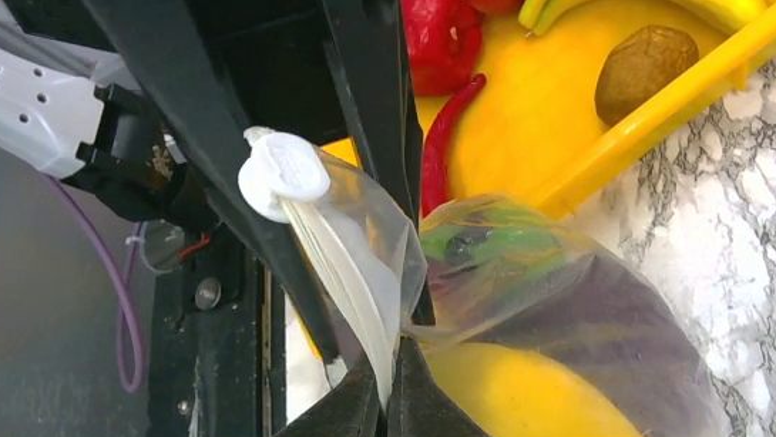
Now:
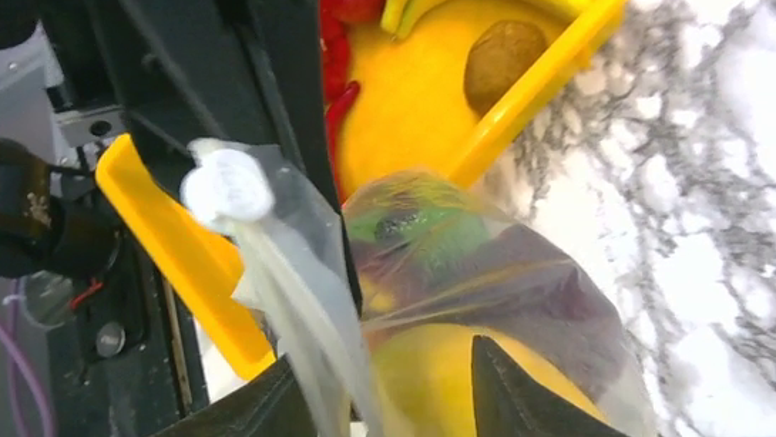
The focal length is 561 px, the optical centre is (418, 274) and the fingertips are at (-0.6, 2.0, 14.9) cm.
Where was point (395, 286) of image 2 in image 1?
[457, 306]
